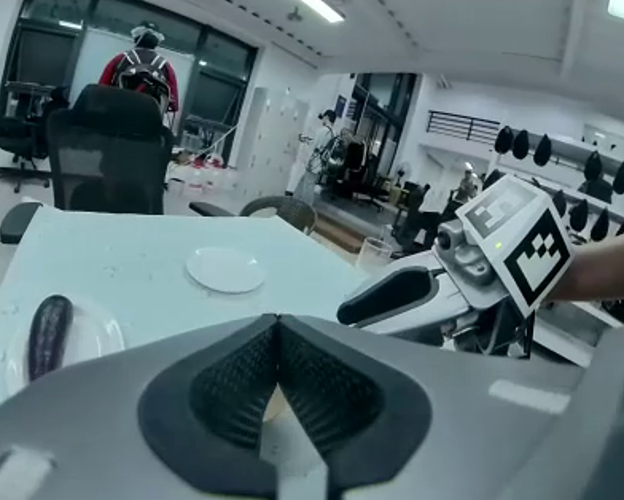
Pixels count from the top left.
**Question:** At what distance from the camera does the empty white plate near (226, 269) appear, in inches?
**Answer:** 17.7

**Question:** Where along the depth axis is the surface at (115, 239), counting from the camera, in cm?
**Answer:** 38.6

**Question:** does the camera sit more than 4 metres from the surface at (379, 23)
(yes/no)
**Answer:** no

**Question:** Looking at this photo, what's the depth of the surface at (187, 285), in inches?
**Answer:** 14.6

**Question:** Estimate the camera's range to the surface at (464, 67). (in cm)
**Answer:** 231.8

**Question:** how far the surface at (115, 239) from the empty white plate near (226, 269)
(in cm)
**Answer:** 23.8

